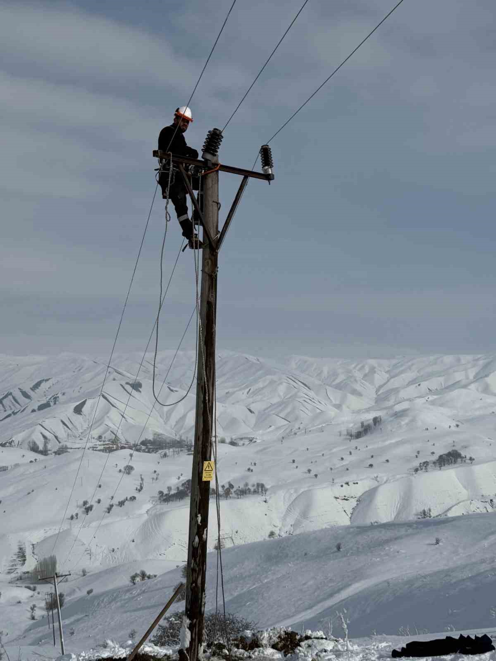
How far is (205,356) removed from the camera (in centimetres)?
979

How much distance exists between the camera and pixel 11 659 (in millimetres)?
16797

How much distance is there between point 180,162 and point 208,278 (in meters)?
2.01

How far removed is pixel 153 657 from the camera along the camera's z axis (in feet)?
39.2

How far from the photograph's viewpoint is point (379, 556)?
2984 cm

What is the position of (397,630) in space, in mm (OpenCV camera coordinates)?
(4504, 9051, 17328)

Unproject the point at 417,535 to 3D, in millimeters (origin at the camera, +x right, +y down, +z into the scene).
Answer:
(9357, 11345, 31781)

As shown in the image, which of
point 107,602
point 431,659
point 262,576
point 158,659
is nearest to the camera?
point 431,659

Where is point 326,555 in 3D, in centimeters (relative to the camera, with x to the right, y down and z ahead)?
(462, 1322, 3372)

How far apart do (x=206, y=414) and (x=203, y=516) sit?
1659mm

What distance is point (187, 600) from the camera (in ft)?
30.4

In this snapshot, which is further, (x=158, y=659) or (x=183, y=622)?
(x=158, y=659)

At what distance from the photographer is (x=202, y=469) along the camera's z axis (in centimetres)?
945

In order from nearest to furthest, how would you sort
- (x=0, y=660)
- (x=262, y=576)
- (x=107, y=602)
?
1. (x=0, y=660)
2. (x=262, y=576)
3. (x=107, y=602)

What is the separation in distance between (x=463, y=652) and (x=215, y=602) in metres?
27.1

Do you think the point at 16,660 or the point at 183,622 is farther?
the point at 16,660

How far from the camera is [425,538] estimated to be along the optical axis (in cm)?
3053

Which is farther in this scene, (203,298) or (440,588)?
(440,588)

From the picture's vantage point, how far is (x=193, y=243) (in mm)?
9969

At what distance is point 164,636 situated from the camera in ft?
73.3

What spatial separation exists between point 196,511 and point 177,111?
686 cm

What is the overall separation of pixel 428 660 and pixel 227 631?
1438 centimetres

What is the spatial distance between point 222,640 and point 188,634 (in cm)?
540
